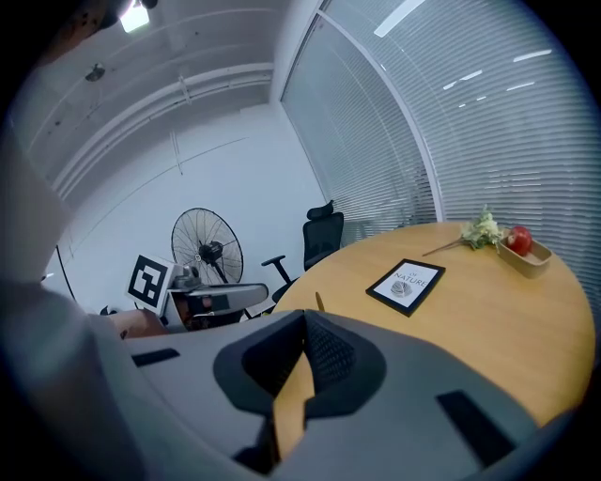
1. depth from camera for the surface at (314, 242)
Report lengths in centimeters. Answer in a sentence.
The surface at (314, 242) sits 138.8cm from the camera.
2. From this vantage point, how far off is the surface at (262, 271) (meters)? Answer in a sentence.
From the lens, the surface at (262, 271) is about 1.519m away.
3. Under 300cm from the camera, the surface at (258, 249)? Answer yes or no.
yes
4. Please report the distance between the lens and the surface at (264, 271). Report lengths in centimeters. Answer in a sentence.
The distance from the camera to the surface at (264, 271) is 152.3cm.
